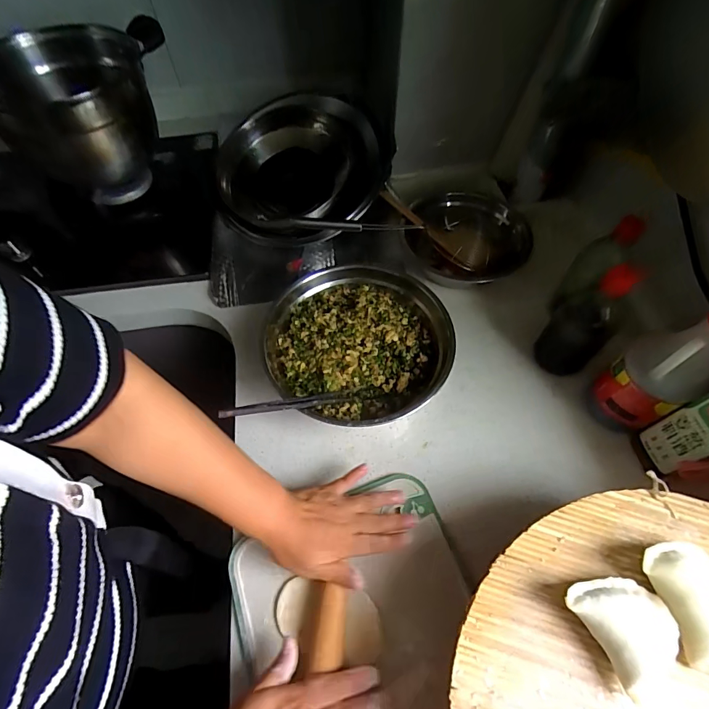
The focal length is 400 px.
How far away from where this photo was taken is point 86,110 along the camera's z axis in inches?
28.48

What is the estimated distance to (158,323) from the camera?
0.763 metres

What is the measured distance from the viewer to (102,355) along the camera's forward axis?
309 millimetres

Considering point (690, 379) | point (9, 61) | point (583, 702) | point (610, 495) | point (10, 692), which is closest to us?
point (10, 692)

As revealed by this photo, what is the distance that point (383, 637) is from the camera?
0.432 metres

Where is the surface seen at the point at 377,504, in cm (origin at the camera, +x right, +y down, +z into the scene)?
(2.7, 17.8, 47.6)

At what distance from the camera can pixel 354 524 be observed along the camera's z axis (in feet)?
1.486

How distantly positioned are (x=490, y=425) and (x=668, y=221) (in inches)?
13.56

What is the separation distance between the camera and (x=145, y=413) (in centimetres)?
34.9

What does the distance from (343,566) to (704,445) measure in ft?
1.368

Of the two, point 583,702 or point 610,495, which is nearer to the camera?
point 583,702

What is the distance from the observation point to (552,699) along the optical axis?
31.6cm

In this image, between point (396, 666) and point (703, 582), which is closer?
point (703, 582)

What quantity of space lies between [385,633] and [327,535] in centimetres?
12.3

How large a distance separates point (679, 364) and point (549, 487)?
0.213m

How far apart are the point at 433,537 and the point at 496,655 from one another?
6.52 inches

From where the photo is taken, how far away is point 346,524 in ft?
1.474

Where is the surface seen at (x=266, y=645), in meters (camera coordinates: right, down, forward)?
(-0.095, 0.314, 0.433)

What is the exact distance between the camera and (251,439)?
55.9 cm

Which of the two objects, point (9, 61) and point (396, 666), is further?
point (9, 61)

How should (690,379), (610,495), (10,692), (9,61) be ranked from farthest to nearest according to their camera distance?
(9,61) > (690,379) > (610,495) > (10,692)

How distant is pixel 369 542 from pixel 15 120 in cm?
84.7

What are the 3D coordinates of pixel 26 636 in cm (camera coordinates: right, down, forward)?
(-16.8, 14.4, 20.5)
